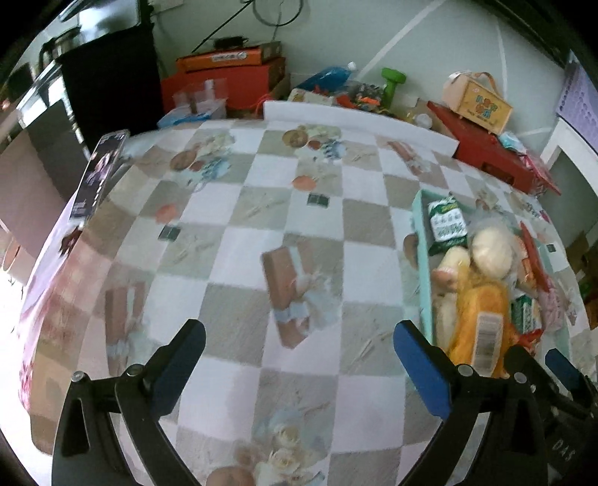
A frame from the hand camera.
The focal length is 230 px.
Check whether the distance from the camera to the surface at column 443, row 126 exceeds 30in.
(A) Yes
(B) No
(B)
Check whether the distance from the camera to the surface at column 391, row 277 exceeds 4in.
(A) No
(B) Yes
(B)
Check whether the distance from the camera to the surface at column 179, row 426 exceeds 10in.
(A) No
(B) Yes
(A)
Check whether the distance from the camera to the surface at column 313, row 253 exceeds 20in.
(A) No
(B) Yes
(A)
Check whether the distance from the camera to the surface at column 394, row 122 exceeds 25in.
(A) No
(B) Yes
(A)
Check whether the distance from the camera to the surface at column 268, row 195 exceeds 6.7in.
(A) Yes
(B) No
(A)
